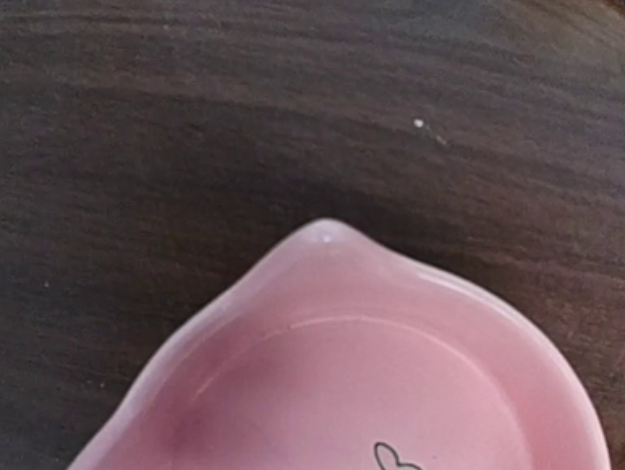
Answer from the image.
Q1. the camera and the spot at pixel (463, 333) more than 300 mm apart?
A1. no

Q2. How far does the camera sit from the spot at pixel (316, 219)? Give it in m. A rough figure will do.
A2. about 0.17 m

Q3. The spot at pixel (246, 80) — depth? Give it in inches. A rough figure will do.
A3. about 7 in

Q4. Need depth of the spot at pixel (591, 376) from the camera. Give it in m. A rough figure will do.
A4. about 0.16 m

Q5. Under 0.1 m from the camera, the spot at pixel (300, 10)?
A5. no

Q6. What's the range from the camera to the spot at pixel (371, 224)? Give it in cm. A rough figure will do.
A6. about 17 cm

